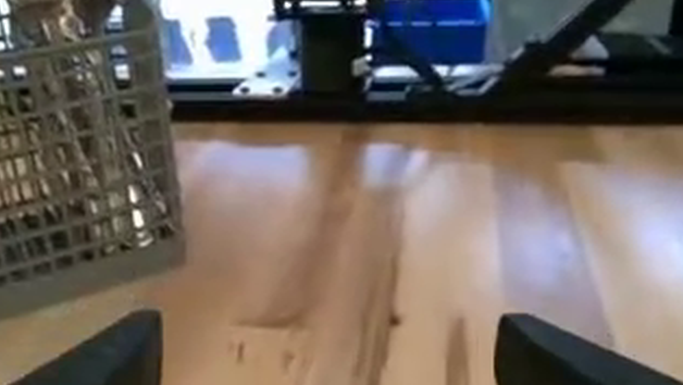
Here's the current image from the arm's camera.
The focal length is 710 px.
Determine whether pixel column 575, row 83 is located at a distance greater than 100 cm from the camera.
No
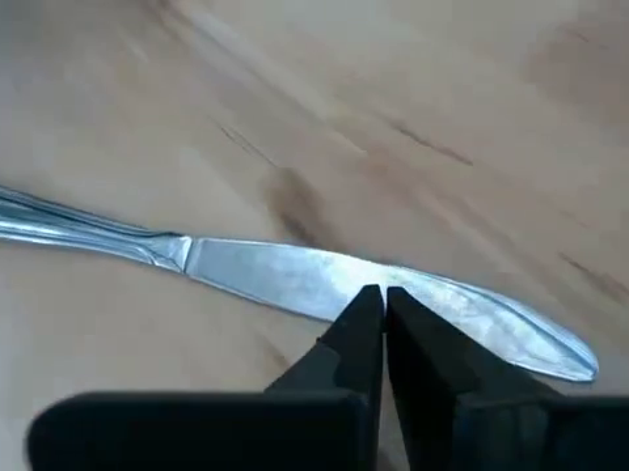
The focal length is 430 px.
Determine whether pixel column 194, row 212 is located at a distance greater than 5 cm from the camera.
Yes
